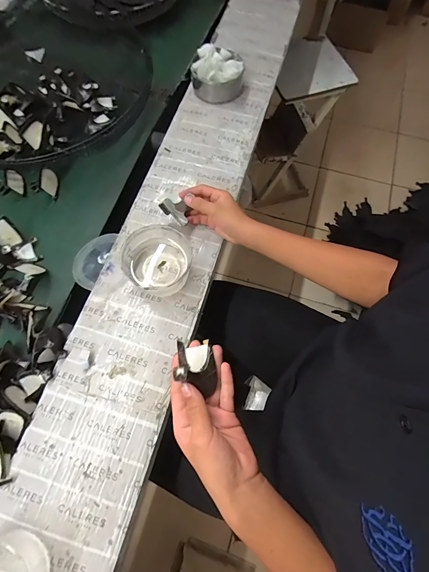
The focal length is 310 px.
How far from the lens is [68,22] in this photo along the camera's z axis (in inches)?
34.74

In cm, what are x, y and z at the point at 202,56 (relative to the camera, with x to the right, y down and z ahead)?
(-2.8, -52.2, 69.6)

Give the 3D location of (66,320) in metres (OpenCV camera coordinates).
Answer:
(-0.275, 0.065, 0.568)

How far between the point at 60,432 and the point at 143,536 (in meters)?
0.860

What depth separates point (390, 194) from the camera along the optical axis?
1.637 metres

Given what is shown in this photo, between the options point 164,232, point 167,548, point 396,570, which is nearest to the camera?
point 396,570

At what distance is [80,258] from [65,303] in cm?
9.0

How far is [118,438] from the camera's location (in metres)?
0.465

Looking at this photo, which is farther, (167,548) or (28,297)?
(167,548)

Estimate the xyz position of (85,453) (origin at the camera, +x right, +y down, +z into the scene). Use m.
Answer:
(-0.193, 0.250, 0.457)

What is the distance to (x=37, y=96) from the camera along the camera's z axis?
68.3 cm

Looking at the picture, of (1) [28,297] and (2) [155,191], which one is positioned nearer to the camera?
(1) [28,297]

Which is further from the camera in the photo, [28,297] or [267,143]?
[267,143]

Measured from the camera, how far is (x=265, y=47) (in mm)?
810

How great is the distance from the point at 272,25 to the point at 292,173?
92.5 centimetres

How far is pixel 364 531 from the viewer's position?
21.6cm

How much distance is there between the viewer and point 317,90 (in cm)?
112.5

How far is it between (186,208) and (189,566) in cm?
120.4

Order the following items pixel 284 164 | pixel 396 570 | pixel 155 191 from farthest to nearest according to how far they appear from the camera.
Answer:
pixel 284 164, pixel 155 191, pixel 396 570

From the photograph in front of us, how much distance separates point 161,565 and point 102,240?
1122mm

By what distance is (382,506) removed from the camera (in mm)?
206

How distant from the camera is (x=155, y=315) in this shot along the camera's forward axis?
1.751ft

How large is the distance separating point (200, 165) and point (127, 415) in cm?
50.5
